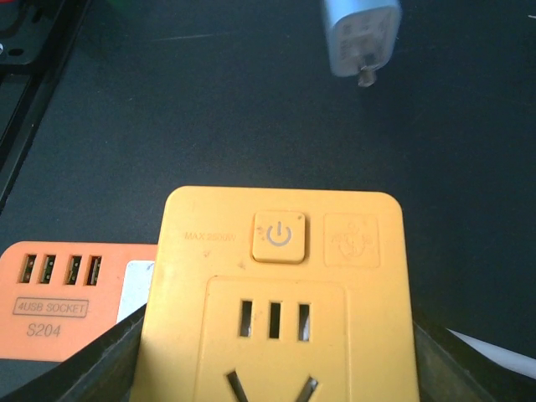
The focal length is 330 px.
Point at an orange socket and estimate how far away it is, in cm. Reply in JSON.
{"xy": [62, 297], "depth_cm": 13.5}
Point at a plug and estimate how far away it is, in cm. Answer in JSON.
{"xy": [362, 27], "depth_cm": 13.0}
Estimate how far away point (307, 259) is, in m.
0.07
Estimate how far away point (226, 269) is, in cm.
7.5
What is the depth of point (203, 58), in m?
0.22
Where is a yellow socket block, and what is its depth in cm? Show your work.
Pixel: (280, 296)
Endpoints: (150, 294), (409, 294)
Apparent size = 409 − 150 = 259 px
Real size ≈ 5.8 cm
Depth = focal length × real size / apparent size = 330 × 5.8 / 259 = 7.4 cm
